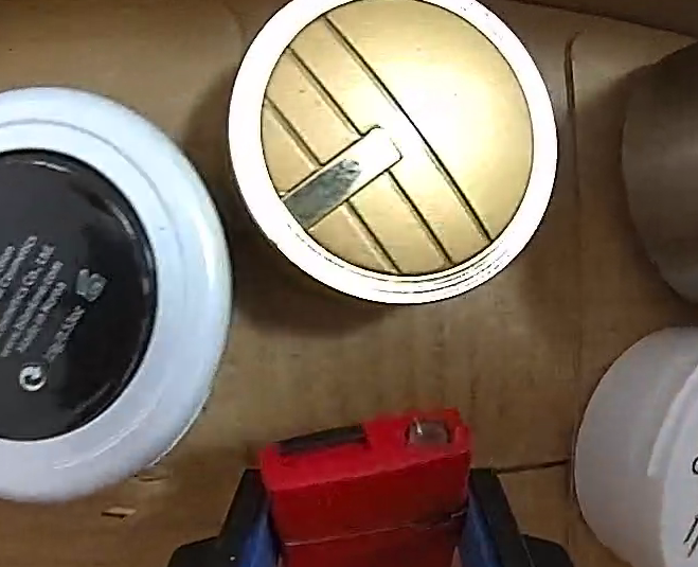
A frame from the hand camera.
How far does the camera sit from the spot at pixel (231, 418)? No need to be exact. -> About 129 mm.
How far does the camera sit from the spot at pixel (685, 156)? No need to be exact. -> About 114 mm.
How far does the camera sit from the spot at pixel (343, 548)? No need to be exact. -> About 108 mm.
